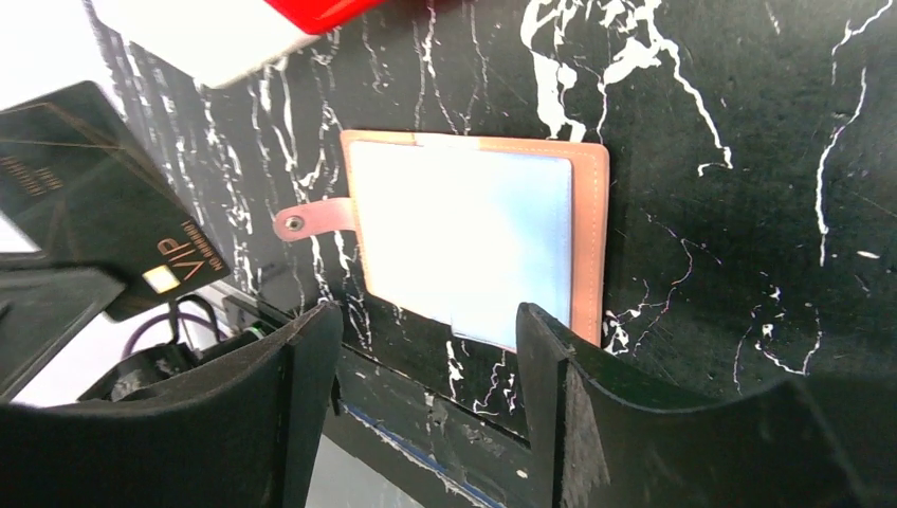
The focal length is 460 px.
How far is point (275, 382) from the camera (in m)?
0.09
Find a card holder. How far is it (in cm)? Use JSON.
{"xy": [440, 205], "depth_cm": 22.3}
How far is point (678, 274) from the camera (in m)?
0.17
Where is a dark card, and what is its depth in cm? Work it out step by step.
Pixel: (88, 200)
Edges: (40, 247), (154, 164)
Size in the image = √((154 − 40)² + (247 − 164)²) = 141 px
Real size ≈ 5.1 cm
Depth = focal length × real size ÷ size in the image = 460 × 5.1 ÷ 141 = 16.6 cm
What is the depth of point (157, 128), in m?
0.48
